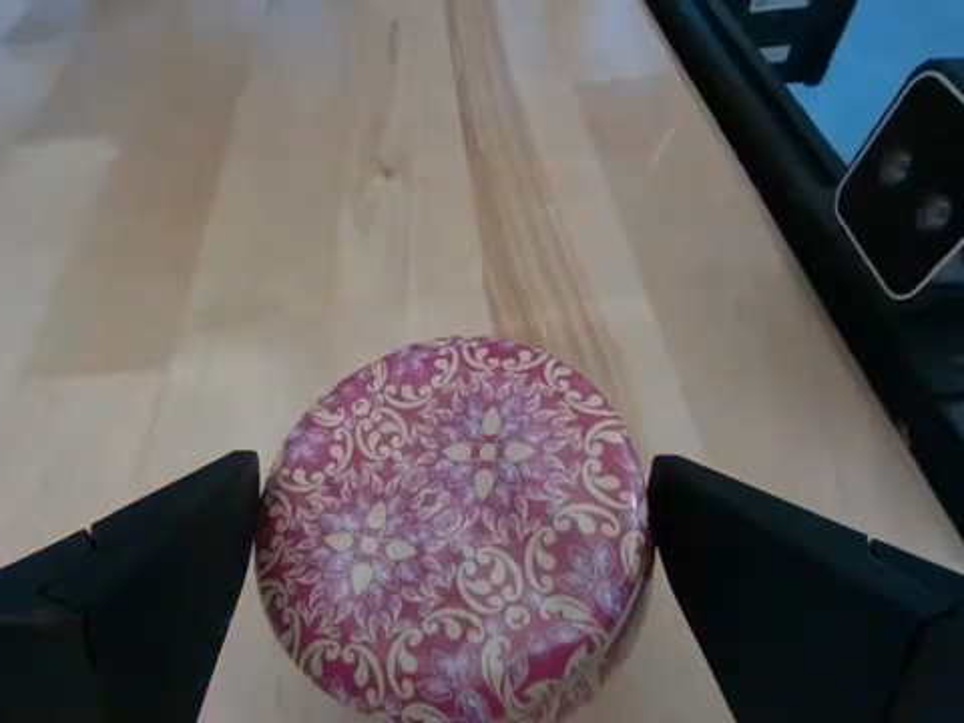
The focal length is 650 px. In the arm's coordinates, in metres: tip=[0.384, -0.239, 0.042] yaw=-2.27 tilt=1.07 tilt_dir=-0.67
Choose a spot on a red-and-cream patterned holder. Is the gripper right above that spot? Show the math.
Red-and-cream patterned holder: pixel (450, 527)
Spot straight below the gripper: (451, 481)
Gap right in the image ~ 0.000 m
Gap up in the image ~ -0.012 m
Image right, in the arm's axes = (cos(yaw), sin(yaw)) = (cos(-2.27), sin(-2.27)) = (-0.644, -0.765)
Image up, in the arm's axes = (-sin(yaw), cos(yaw)) = (0.765, -0.644)
Move = gap right * image right + gap up * image up = 0.000 * (-0.644, -0.765) + (-0.012) * (0.765, -0.644) = (-0.009, 0.008) m
Goal = tip + move = (0.384, -0.239) + (-0.009, 0.008) = (0.375, -0.231) m
Distance to move = sqrt((-0.009)**2 + 0.008**2) = 0.012 m
Lined up (within 0.02 m)? 0.012 < 0.02, so yes
